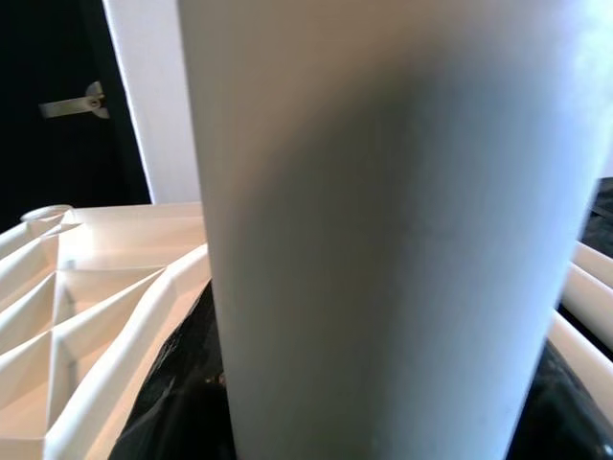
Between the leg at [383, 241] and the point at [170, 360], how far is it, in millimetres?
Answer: 41 mm.
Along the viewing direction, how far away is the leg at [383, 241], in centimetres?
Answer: 5.0 cm.
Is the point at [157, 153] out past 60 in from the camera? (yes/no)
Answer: No.
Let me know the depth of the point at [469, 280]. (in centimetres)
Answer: 5.2 cm.
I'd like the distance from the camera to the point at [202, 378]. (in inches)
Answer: 2.4 in.
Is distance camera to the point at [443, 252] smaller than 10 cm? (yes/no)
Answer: Yes.
